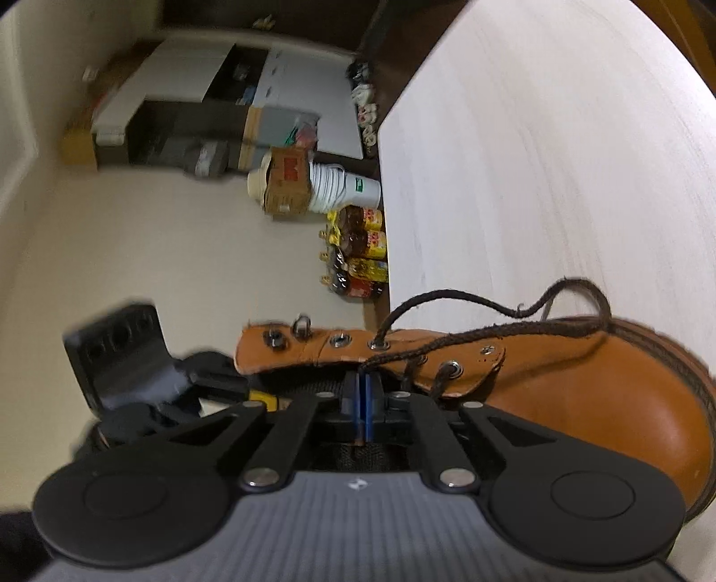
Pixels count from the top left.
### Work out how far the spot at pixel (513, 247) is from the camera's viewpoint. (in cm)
Approx. 22.1 cm.

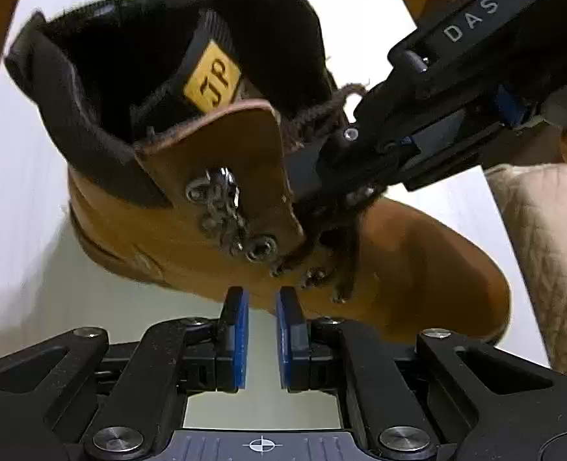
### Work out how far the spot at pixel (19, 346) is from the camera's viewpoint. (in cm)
Approx. 26.5 cm.

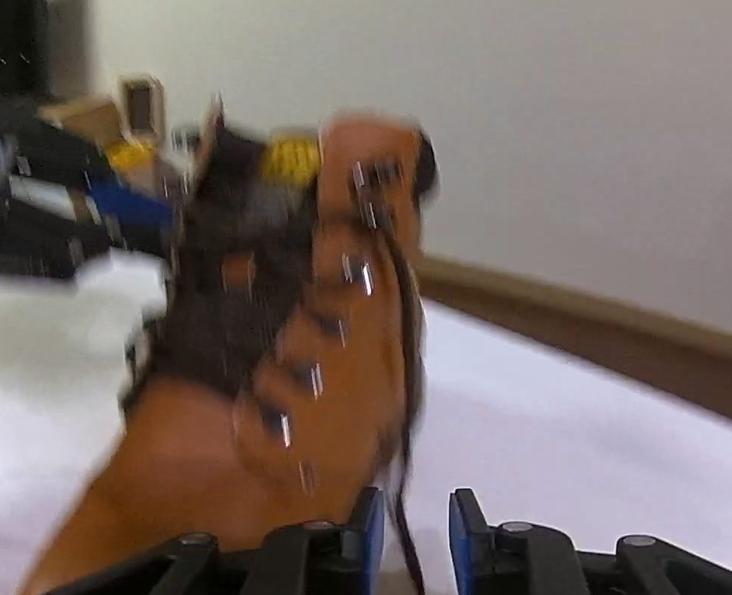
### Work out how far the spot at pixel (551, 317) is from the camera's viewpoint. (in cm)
Approx. 171.8 cm.

